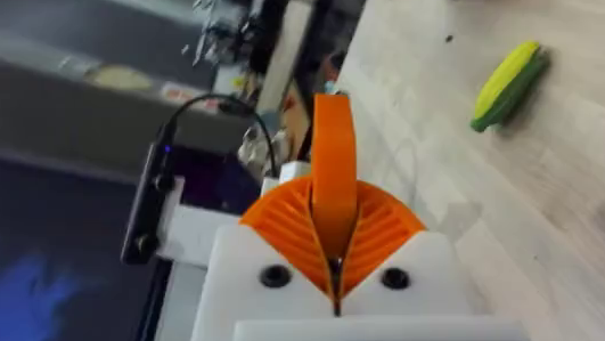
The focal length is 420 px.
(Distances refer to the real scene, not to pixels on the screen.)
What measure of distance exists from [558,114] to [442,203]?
0.16m

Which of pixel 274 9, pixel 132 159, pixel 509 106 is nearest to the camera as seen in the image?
pixel 509 106

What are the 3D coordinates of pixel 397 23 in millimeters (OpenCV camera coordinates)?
(163, -253, 704)

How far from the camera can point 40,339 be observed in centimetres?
218.5

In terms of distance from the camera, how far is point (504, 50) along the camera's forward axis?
41.7 centimetres

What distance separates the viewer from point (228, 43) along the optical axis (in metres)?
3.34

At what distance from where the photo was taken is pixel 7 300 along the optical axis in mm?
2251

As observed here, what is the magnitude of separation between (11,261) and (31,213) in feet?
1.26

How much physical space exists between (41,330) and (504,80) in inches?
100.07

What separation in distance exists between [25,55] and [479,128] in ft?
14.04

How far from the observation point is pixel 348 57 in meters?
0.92

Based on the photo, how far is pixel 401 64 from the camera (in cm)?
64.7

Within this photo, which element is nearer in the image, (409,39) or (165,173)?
(165,173)

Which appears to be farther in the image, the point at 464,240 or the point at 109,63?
the point at 109,63

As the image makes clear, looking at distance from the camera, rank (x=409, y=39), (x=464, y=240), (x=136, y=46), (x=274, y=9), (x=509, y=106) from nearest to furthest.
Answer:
(x=509, y=106) → (x=464, y=240) → (x=409, y=39) → (x=274, y=9) → (x=136, y=46)

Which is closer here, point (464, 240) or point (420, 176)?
point (464, 240)

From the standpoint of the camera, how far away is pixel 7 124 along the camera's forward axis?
10.654ft

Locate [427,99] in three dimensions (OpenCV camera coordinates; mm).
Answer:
(166, -94, 541)

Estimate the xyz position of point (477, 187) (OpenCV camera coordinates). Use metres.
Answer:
(0.174, 0.017, 0.404)

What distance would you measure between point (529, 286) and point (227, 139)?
9.956 ft

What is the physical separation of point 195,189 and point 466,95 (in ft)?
5.90

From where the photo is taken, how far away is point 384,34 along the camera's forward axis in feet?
2.46

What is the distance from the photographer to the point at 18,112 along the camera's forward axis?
3.36 metres
